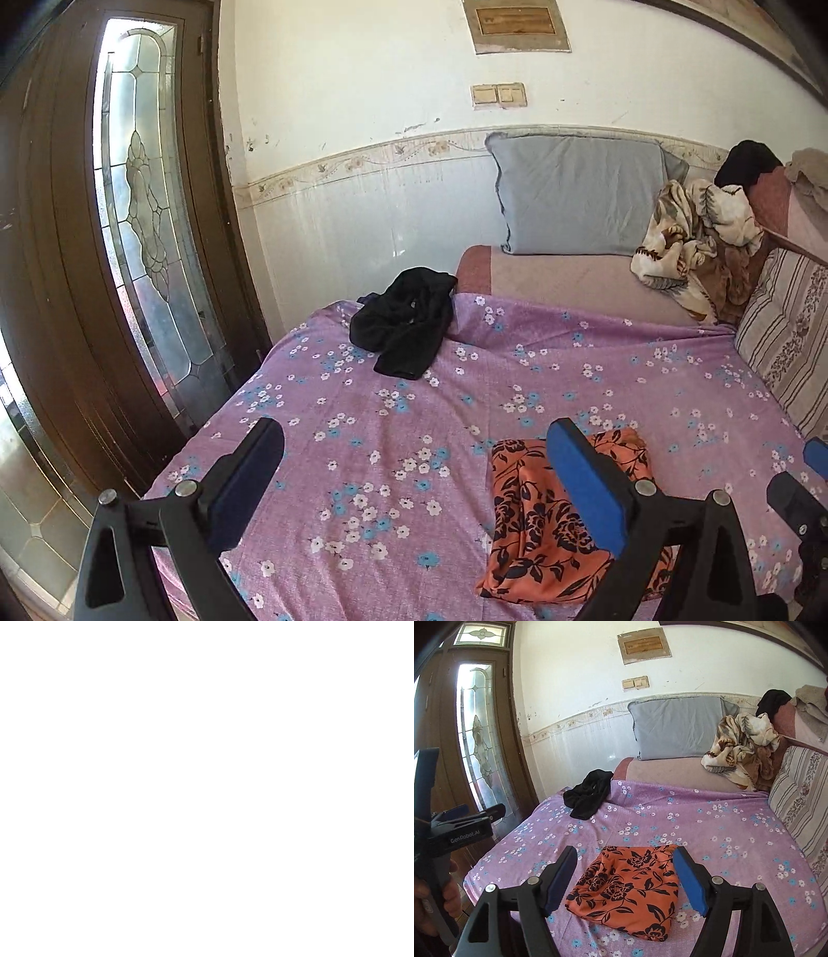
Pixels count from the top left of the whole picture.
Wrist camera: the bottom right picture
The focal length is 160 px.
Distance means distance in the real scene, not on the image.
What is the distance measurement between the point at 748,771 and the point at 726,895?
829mm

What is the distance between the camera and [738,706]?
70.2 cm

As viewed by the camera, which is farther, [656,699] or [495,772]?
[495,772]

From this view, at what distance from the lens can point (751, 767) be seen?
610 millimetres

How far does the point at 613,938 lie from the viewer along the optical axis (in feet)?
0.746

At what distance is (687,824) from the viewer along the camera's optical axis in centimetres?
58.8

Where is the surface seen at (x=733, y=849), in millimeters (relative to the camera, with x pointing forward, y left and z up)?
(396, -359, -185)

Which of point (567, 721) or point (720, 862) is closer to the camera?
point (720, 862)

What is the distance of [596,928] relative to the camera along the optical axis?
254mm

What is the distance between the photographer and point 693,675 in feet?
2.545

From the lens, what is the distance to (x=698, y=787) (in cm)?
71.0

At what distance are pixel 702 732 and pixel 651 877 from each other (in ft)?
2.598

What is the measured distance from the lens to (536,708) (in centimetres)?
116.4

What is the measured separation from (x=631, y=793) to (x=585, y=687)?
859mm

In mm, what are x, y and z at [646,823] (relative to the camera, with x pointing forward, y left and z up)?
(662, -108, -142)

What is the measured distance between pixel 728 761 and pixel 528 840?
3.393 ft

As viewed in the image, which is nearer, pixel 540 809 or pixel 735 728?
pixel 735 728
